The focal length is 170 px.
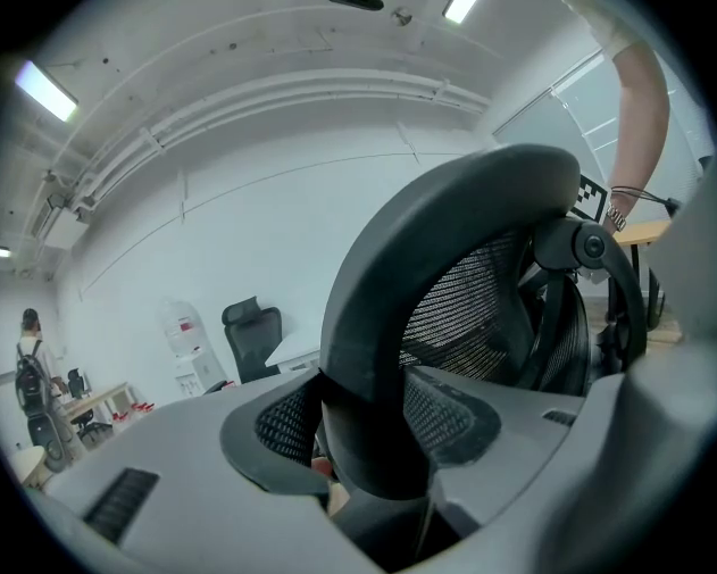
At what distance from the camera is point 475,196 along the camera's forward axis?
0.201ft

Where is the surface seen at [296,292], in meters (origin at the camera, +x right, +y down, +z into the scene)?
(-0.535, 0.049, 1.428)

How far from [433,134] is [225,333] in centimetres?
334.5

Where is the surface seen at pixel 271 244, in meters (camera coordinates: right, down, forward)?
(-0.766, -0.367, 1.395)

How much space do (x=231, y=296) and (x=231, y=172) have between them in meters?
1.263

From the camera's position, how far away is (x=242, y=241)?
4.407 feet

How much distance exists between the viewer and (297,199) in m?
1.446

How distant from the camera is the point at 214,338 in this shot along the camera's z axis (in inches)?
50.13

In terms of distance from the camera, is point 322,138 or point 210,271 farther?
point 322,138

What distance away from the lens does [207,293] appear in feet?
4.167

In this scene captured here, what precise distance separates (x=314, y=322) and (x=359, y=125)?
2261mm

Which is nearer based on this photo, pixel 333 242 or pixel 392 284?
pixel 392 284

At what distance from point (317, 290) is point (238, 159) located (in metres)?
1.642

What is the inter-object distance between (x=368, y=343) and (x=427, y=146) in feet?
8.652

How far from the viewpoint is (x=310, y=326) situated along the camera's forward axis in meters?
1.407

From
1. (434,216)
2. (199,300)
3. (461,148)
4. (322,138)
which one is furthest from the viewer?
(461,148)

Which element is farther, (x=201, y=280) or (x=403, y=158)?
(x=403, y=158)

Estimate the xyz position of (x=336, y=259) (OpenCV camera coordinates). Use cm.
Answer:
(-19.2, -24.2, 150.7)

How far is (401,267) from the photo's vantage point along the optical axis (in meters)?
0.073

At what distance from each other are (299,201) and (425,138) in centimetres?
187.5

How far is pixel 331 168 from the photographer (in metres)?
1.515

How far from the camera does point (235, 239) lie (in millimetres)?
1330

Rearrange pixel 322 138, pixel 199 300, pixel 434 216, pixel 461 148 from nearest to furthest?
1. pixel 434 216
2. pixel 199 300
3. pixel 322 138
4. pixel 461 148
